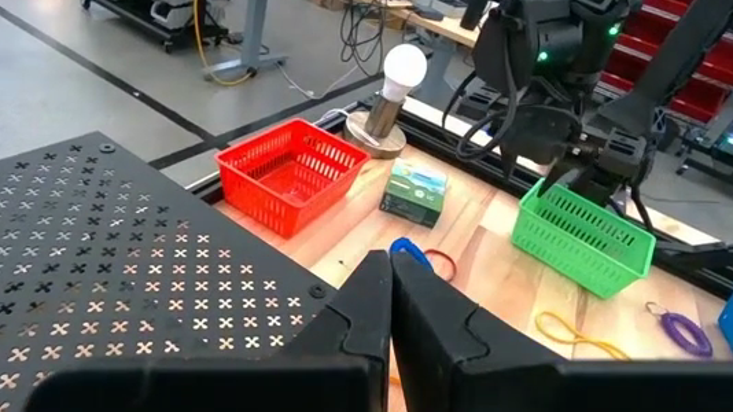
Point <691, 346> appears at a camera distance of 0.496 m.
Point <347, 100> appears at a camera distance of 2.877 m.
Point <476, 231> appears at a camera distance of 0.570 m.
